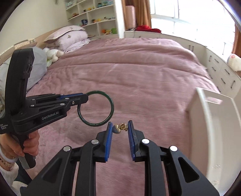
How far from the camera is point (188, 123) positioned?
0.213 metres

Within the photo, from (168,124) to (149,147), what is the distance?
0.193 meters

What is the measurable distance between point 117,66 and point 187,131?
1.493 ft

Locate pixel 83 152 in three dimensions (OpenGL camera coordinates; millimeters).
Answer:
(-29, -41, -61)

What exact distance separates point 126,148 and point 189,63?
0.643 metres

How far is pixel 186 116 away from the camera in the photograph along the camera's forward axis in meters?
0.231

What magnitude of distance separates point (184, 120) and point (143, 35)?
5.956ft

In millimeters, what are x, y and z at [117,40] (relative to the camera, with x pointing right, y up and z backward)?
(-42, 863, -1132)

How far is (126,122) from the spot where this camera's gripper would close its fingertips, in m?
0.125

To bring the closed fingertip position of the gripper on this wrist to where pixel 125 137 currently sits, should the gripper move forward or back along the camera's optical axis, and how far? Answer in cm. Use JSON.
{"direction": "forward", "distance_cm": 9.2}

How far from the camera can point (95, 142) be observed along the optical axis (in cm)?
7.5

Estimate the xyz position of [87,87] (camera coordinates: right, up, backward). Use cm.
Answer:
(-14.8, 5.9, -39.7)

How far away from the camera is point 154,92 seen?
32.4cm

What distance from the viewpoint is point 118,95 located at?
334mm

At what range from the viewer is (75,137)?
0.237 meters

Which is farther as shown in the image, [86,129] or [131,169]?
[86,129]

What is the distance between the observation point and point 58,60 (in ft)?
2.789

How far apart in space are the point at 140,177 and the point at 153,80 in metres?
0.361

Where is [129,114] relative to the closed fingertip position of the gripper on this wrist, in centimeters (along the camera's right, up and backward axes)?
(2.6, -0.4, -14.2)

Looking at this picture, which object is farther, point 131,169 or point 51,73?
point 51,73

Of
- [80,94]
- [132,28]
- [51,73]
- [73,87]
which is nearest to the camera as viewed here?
[80,94]

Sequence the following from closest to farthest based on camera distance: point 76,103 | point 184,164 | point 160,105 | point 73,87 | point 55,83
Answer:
point 184,164 < point 76,103 < point 160,105 < point 73,87 < point 55,83

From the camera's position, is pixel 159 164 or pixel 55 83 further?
pixel 55 83

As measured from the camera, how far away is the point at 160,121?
23.7cm

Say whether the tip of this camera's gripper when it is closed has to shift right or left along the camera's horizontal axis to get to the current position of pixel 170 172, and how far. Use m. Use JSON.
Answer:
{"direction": "right", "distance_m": 0.037}

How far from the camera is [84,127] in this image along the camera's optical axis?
0.830 ft

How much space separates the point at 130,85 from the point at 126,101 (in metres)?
0.094
